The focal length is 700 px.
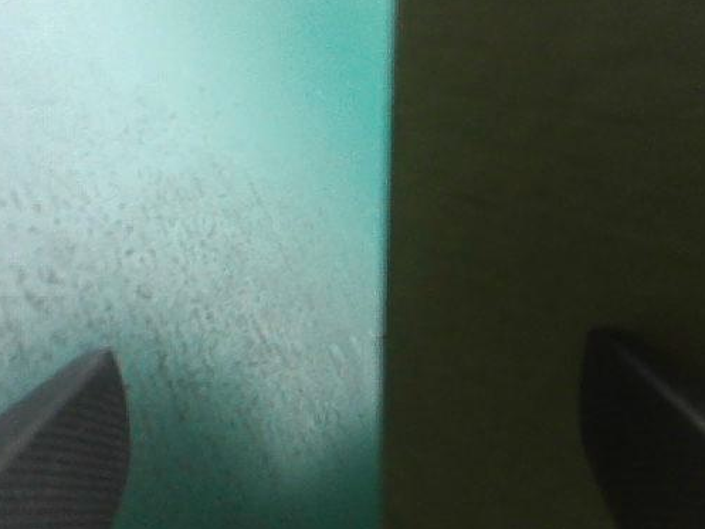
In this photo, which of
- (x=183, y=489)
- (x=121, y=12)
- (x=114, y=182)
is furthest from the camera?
(x=121, y=12)

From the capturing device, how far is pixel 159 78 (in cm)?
48.1

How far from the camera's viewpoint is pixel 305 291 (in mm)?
478

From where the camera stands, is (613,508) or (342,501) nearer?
(613,508)

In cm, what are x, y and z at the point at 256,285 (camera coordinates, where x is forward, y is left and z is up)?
(44.8, 6.1, -1.3)

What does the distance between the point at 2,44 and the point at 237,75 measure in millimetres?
188

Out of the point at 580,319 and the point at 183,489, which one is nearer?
the point at 580,319

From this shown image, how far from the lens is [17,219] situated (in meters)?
0.353

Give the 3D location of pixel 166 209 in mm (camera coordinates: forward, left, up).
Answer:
(427, 114, 34)

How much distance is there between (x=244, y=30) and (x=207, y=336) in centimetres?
30.6

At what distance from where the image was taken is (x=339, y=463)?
424mm

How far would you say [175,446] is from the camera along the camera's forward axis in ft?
1.163

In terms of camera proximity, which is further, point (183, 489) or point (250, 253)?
point (250, 253)

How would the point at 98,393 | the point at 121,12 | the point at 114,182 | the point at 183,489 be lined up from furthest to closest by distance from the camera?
the point at 121,12 > the point at 114,182 > the point at 183,489 > the point at 98,393

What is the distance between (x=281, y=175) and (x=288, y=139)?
0.147 ft

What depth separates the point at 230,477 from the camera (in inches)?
14.49

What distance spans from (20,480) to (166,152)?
38.6 cm

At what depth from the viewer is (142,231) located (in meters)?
0.405

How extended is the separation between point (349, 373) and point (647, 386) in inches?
14.82

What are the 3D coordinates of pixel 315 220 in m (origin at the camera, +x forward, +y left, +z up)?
(0.526, 0.028, 0.033)

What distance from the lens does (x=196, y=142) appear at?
47.5 centimetres

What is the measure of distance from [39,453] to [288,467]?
0.318 m

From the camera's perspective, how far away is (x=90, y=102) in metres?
0.424
